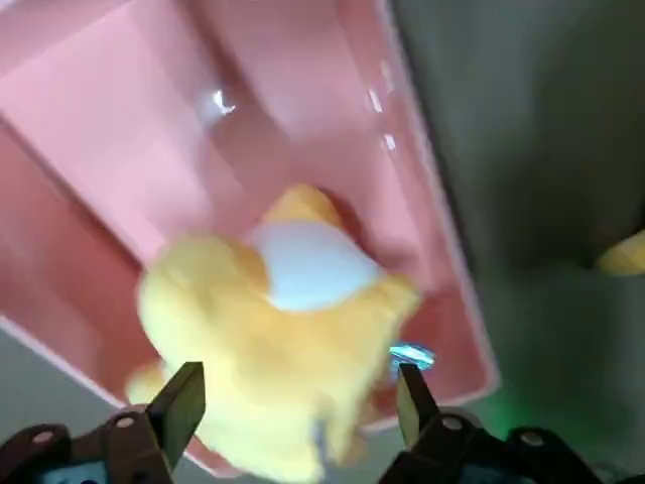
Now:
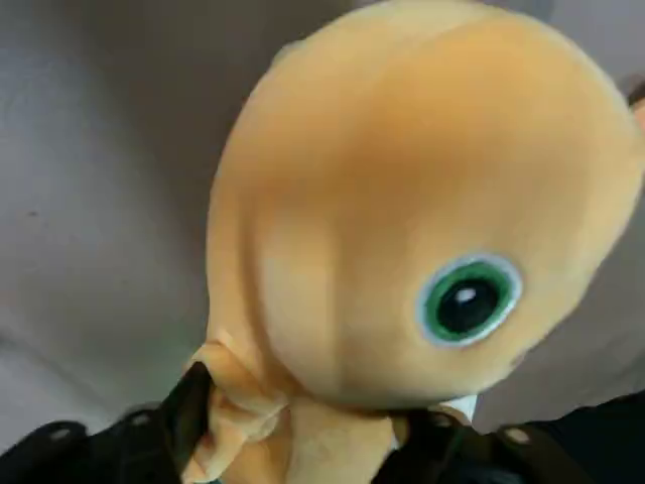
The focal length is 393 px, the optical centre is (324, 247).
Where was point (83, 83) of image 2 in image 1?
[604, 52]
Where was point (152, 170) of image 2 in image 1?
[619, 103]
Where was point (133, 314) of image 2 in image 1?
[562, 233]
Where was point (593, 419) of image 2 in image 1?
out of view
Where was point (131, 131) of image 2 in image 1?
[617, 77]
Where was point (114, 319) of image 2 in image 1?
[548, 240]
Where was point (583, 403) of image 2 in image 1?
out of view
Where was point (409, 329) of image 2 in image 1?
out of view
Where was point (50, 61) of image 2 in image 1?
[593, 43]
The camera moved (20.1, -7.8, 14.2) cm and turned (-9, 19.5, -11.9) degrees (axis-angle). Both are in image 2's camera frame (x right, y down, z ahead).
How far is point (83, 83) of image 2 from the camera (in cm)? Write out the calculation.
Match in image 1: (604, 52)
Lens distortion: small
Without the rotation = (604, 52) rotated by (9, -19.5, 11.9) degrees = (484, 57)
Shift in x = 484 − 83 = 401 px
Pixels from centre = 484 − 324 = 160 px
Depth = (focal length × move right − pixels from centre × move ahead) ÷ shift = (393 × 20.1 − 160 × 14.2) ÷ 401 = (7899.3 − 2272) ÷ 401 = 5627.3 ÷ 401 = 14.0 cm
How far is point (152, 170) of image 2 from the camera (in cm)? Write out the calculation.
Match in image 1: (619, 103)
Lens distortion: small
Without the rotation = (619, 103) rotated by (9, -19.5, 11.9) degrees = (482, 107)
Shift in x = 482 − 152 = 330 px
Pixels from centre = 482 − 324 = 158 px
Depth = (focal length × move right − pixels from centre × move ahead) ÷ shift = (393 × 20.1 − 158 × 14.2) ÷ 330 = (7899.3 − 2243.6) ÷ 330 = 5655.7 ÷ 330 = 17.1 cm
